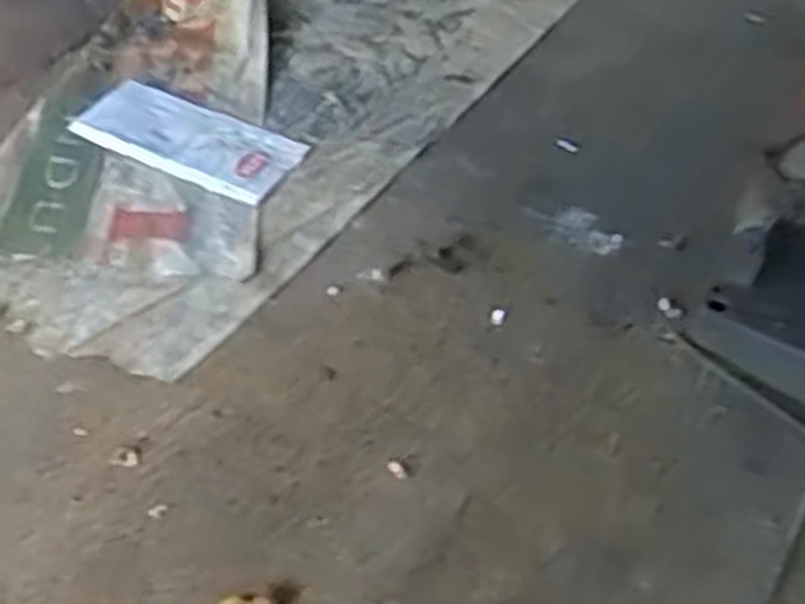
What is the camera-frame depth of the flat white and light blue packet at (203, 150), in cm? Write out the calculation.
Edges: (90, 105), (285, 177)
Physical size parallel to the image plane ~ 33.6 cm
Size in the image = sqrt((285 - 90)**2 + (177 - 105)**2) = 208 px
Focal length ~ 1030 px
Depth = focal length * physical size / size in the image = 1030 * 33.6 / 208 = 166.4 cm
